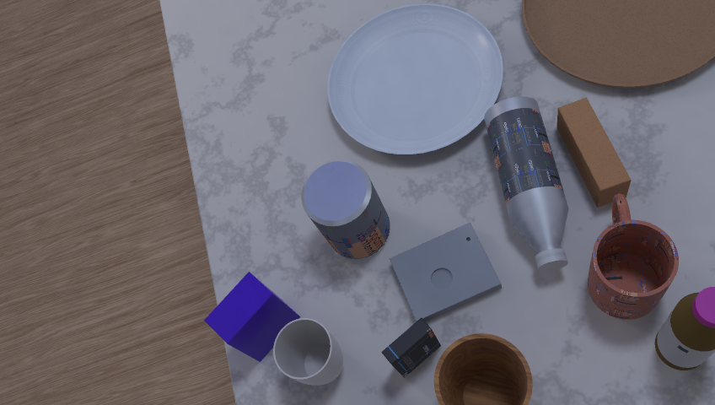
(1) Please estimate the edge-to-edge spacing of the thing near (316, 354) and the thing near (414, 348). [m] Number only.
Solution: 0.05
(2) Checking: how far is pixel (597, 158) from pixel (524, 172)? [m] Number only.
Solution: 0.08
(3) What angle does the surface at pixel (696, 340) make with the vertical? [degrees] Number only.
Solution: 18
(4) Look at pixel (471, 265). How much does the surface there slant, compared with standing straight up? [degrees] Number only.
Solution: 90
